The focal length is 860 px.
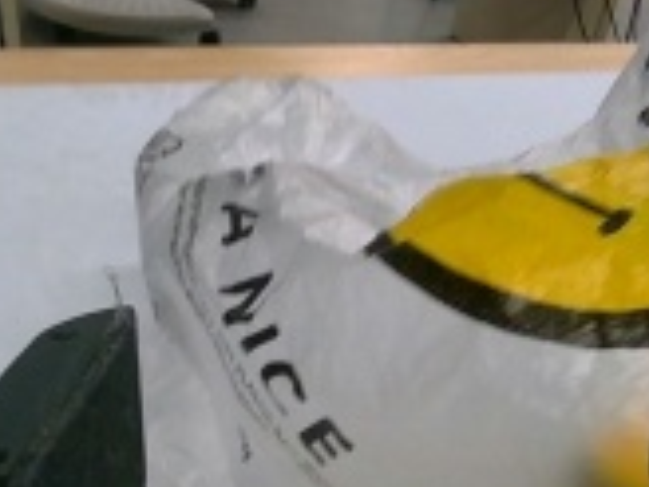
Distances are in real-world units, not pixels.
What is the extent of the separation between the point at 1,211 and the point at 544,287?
0.27 meters

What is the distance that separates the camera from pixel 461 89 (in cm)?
53.5

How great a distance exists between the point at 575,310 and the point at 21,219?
0.27 metres

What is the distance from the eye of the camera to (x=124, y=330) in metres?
0.09

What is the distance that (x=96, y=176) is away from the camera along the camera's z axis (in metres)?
0.40

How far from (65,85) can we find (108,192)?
0.11 m

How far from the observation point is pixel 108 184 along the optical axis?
39.5 cm

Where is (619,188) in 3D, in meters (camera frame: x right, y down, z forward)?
(0.060, -0.011, 0.176)

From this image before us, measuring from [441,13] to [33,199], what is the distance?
2128 millimetres

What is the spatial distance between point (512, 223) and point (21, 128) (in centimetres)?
31.9

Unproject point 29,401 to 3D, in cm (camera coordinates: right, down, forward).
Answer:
(-2.7, 1.5, 7.8)

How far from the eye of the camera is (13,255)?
342 mm

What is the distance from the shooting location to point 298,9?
89.34 inches

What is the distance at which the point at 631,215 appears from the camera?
170 mm

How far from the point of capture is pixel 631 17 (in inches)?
71.04

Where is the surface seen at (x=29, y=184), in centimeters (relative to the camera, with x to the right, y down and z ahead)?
(-13.3, -2.6, 38.7)

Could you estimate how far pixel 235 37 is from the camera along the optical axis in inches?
81.44
